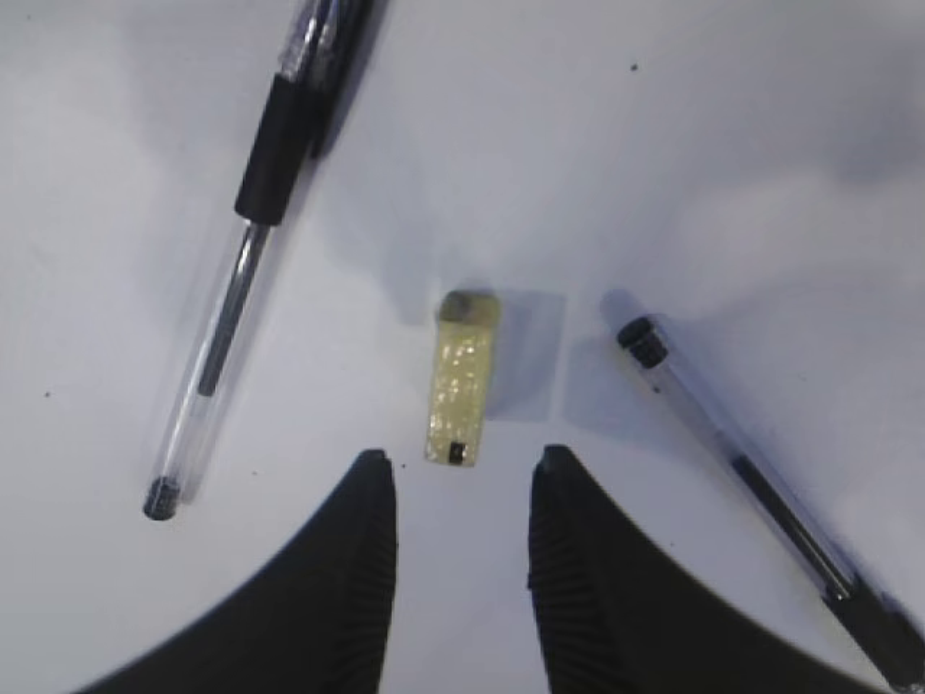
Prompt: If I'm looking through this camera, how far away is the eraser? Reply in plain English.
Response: About 14.4 centimeters from the camera.

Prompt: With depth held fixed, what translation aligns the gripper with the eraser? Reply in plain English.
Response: 0.1 centimeters to the right and 0.3 centimeters up in the end effector's frame.

